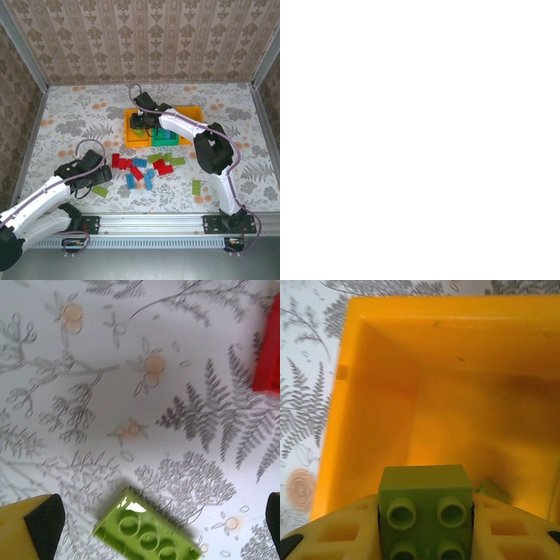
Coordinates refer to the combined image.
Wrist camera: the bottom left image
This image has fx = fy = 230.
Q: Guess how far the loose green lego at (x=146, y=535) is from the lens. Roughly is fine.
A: Approximately 147 mm.
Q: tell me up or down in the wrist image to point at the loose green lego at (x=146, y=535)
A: Down.
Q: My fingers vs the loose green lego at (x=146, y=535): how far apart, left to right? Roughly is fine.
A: Left 11 mm.
